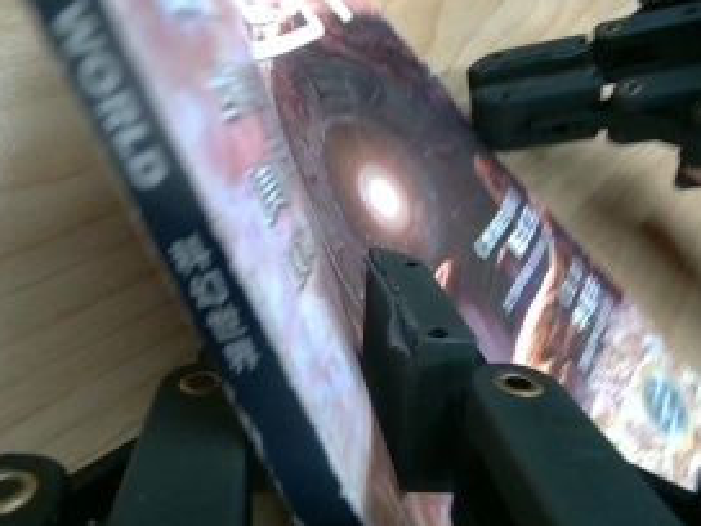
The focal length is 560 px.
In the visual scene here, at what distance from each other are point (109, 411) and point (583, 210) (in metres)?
0.209

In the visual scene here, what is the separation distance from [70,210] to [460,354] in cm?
8.6

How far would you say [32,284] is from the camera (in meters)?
0.103

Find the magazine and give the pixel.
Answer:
[398,199]

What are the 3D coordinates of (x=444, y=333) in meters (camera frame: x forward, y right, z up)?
(0.080, 0.013, -0.010)

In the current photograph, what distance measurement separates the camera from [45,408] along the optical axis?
9.6 centimetres

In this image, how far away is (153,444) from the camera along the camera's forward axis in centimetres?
6.1

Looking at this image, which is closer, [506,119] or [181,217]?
[181,217]

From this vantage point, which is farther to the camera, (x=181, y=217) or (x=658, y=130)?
(x=658, y=130)

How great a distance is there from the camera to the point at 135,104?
57mm

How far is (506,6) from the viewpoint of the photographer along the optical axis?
28.4 cm

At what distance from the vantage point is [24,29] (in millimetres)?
122

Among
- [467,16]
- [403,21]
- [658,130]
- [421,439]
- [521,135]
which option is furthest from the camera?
[467,16]

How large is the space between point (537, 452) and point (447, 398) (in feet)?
0.060

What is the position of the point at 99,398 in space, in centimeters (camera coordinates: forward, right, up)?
(10.3, -4.9, -2.6)

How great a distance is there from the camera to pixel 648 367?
0.213 meters

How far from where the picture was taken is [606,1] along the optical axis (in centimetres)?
37.4

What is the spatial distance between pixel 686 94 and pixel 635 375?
92mm
